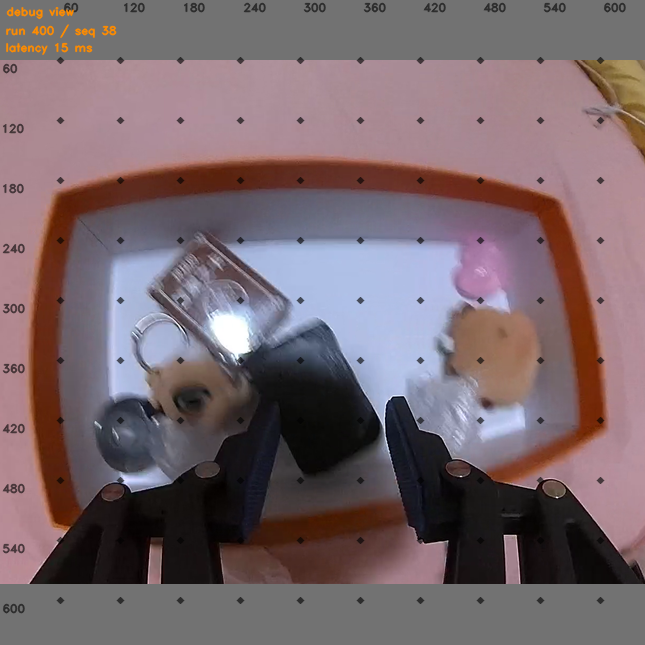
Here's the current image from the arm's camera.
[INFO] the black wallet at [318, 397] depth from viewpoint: 0.126 m.
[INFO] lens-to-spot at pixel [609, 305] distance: 0.203 m.
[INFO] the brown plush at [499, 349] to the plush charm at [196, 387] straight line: 0.140 m.
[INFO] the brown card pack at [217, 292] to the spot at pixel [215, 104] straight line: 0.150 m.
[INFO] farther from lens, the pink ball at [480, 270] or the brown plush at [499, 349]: The pink ball.
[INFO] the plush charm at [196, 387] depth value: 0.118 m.
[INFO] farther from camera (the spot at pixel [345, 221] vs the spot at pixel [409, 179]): The spot at pixel [345, 221].
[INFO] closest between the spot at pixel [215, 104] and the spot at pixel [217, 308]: The spot at pixel [217, 308].
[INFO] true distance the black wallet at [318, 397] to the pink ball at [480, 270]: 0.120 m.
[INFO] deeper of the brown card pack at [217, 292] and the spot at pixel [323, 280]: The spot at pixel [323, 280].
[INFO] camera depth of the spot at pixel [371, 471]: 0.142 m.
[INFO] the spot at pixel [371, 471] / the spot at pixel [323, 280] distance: 0.097 m.
